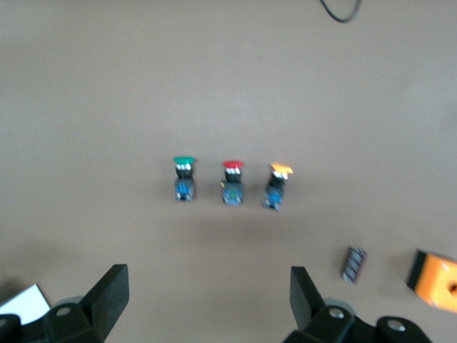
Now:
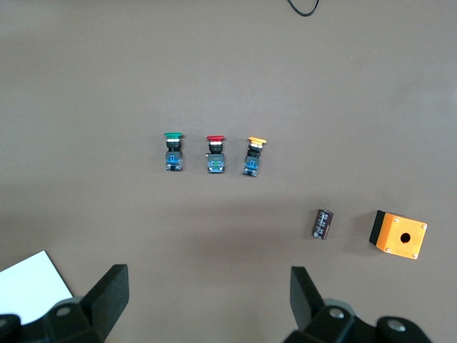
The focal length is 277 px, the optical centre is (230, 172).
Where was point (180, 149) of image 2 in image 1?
[191, 176]
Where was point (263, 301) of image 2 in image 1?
out of view
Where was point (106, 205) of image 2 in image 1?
[106, 236]
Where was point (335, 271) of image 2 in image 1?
[365, 316]
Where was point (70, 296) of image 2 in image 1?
hidden
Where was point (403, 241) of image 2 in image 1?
[450, 290]
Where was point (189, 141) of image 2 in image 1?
[202, 166]
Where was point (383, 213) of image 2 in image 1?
[425, 254]
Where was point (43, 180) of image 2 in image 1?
[35, 206]
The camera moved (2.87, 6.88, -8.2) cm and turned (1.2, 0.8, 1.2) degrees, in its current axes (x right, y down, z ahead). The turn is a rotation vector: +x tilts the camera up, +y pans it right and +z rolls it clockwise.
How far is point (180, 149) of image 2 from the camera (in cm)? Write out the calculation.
Same point in image 1: (191, 176)
Lens distortion: small
With the camera's turn undone = (191, 176) rotated by (-1.2, -0.8, -1.2) degrees = (187, 183)
Disparity in y = 183 - 149 = 34 px
Pixels from centre = 183 - 172 = 11 px
Depth = (focal length * move down - pixels from centre * move ahead) / disparity = (277 * 6.88 - 11 * (-8.2)) / 34 = (1905.76 - (-90.2)) / 34 = 1995.96 / 34 = 58.7 cm
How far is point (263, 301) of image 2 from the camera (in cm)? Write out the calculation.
Same point in image 1: out of view, so can't triangulate
Depth ≈ 63.8 cm
